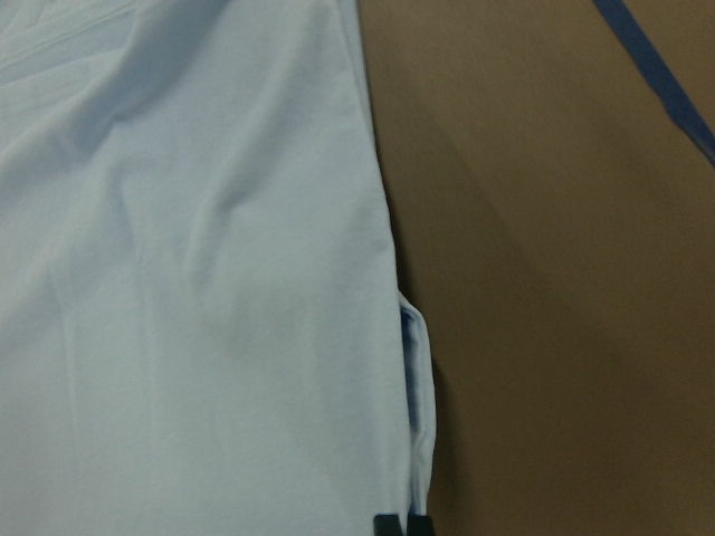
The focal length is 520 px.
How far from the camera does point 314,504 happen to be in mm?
221

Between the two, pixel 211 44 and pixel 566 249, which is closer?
pixel 566 249

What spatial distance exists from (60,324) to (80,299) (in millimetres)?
19

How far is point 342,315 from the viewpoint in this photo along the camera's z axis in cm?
23.2

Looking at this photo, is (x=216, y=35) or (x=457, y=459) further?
(x=216, y=35)

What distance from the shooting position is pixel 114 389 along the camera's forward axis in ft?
0.900

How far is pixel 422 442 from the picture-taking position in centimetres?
20.4

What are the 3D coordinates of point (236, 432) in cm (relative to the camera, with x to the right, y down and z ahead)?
(-5.9, 7.9, 24.7)

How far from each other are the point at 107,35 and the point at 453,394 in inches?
10.62

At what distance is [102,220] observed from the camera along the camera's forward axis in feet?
0.930

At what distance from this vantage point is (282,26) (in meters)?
0.261

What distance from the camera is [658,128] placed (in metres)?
0.213

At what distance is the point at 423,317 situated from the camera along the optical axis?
234 mm

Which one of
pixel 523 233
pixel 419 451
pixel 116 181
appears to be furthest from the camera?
pixel 116 181

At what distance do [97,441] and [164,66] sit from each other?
205mm

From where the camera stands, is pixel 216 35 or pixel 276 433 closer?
pixel 276 433

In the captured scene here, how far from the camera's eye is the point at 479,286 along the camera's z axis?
22.9 centimetres

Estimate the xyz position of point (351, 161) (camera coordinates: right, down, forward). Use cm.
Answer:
(-0.4, -5.0, 24.7)

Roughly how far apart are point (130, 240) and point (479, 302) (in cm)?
18.5

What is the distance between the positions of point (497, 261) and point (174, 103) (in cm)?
18.7

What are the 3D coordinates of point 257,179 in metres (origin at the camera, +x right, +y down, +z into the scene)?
(-0.051, -0.044, 0.259)

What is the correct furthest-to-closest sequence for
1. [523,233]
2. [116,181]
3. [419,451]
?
1. [116,181]
2. [523,233]
3. [419,451]

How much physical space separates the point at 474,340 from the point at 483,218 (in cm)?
5.4
